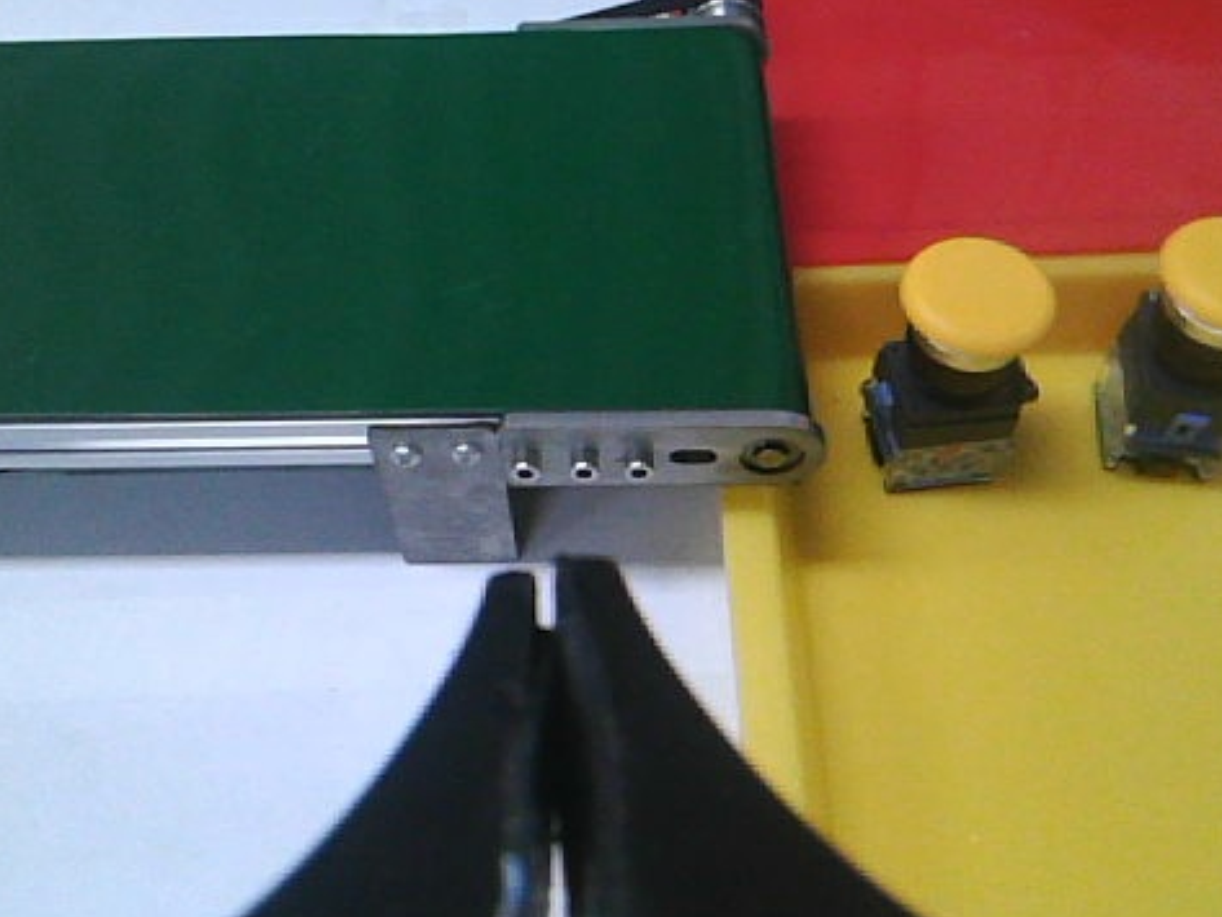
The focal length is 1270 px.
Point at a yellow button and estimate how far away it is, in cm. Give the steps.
Position in the image: (977, 298)
Edges: (927, 249), (1026, 347)
Apparent span = √((1026 - 927)² + (347 - 249)²) = 139 px
Physical span ≈ 3.5 cm
Depth = focal length · physical span / apparent span = 1270 · 3.5 / 139 = 32.0 cm
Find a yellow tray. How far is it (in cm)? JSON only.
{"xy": [1063, 696], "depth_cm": 33.4}
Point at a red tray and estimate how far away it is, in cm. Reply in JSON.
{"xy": [1076, 24], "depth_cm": 50.3}
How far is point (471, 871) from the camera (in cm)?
6.8
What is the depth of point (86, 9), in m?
0.54
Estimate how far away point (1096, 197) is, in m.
0.45
